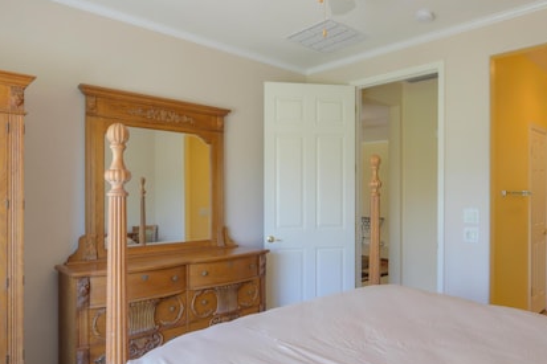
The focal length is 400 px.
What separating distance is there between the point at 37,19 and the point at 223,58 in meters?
1.35

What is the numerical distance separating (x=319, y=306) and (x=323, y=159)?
2.06m

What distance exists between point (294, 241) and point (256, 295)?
1.98 ft

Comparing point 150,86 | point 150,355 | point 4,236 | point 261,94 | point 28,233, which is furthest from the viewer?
point 261,94

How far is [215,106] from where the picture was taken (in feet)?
11.7

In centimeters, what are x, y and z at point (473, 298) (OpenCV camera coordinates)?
(148, 86, 278)

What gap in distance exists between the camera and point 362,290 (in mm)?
1976

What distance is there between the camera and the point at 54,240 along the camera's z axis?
2.82 m

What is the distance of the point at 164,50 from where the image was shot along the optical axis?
131 inches

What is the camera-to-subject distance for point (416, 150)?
4.54 metres

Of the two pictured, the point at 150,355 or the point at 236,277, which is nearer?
the point at 150,355

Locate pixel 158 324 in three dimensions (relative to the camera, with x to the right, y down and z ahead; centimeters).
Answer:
(-75, 95, 275)

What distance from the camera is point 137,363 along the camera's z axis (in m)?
1.31

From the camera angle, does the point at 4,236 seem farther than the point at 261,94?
No

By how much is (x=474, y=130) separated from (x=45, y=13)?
9.85 feet

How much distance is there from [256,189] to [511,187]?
92.9 inches

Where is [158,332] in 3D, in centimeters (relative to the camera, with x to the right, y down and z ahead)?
(-75, 100, 274)

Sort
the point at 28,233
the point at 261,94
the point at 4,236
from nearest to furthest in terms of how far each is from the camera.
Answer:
the point at 4,236, the point at 28,233, the point at 261,94

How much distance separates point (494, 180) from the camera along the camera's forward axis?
2844 mm

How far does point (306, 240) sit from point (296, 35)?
68.3 inches

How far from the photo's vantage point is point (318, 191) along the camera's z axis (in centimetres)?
363

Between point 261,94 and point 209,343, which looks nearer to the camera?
point 209,343

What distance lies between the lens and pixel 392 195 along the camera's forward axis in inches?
186
